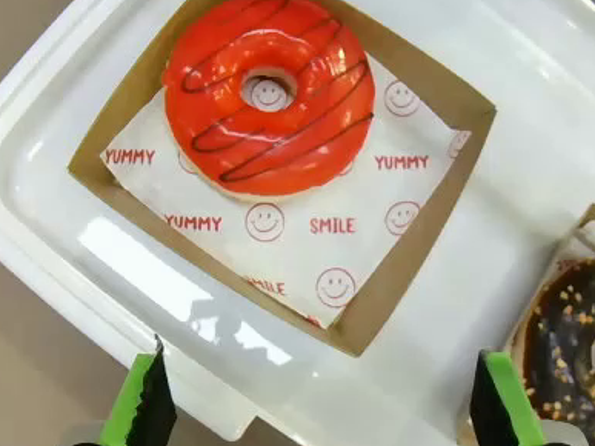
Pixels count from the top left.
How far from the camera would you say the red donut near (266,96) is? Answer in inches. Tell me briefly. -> 9.2 inches.
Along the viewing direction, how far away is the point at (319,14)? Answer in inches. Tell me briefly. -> Maybe 9.0 inches.
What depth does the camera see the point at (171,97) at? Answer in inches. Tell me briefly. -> The point at (171,97) sits about 8.7 inches away.
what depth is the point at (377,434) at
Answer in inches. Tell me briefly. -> 9.2 inches or so.
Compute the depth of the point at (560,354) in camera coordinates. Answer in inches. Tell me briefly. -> The camera is 8.8 inches from the point at (560,354).
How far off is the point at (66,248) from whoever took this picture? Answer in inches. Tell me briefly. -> 9.0 inches.
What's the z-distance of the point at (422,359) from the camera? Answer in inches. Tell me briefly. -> 9.6 inches or so.
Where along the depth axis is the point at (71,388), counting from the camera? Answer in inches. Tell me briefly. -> Around 9.3 inches.
